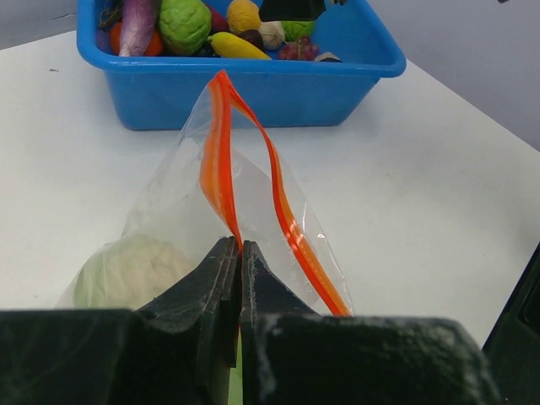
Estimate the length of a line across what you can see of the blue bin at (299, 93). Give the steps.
Physical size ≈ 36.7 cm
Edge pixels: (91, 64), (405, 64)
Size in the image = 405 - 91 = 314 px
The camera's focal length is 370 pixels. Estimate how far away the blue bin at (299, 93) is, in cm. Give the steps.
Depth = focal length · physical size / size in the image = 370 · 36.7 / 314 = 43.2 cm
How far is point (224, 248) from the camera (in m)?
0.130
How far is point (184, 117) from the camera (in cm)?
46.1
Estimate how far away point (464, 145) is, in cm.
60.7
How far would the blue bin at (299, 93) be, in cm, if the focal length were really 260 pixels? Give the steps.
Depth = focal length · physical size / size in the image = 260 · 36.7 / 314 = 30.4 cm
